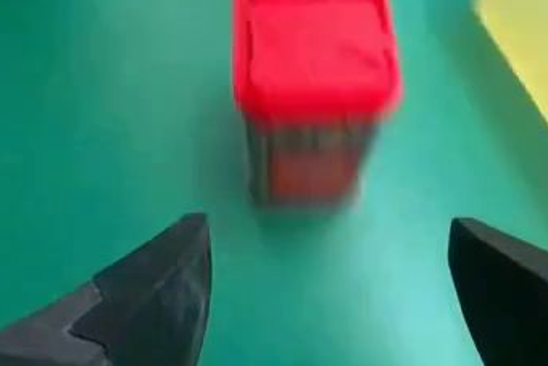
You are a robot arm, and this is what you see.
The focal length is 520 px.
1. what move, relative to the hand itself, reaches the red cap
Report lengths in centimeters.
0.4 centimeters to the left, 3.5 centimeters up and 4.0 centimeters forward.
